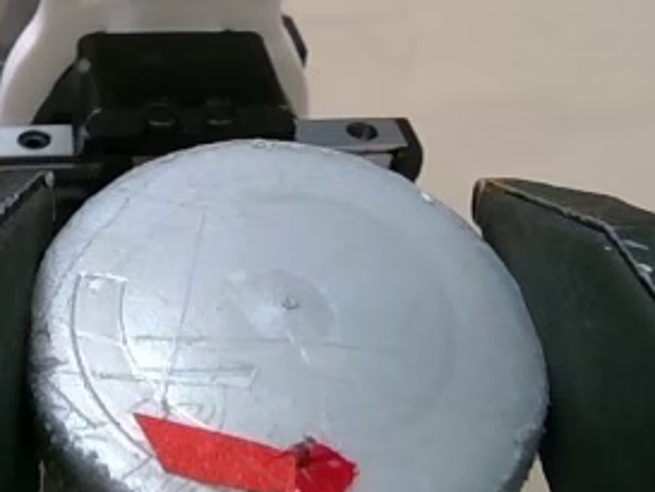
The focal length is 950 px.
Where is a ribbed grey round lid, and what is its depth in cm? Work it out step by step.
Position in the image: (267, 294)
Endpoints: (32, 380), (543, 380)
Apparent size = 543 - 32 = 511 px
True size ≈ 4.3 cm
Depth = focal length · true size / apparent size = 950 · 4.3 / 511 = 8.0 cm
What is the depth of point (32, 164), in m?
0.150
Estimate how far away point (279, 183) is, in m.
0.096
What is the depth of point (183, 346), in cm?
7.9
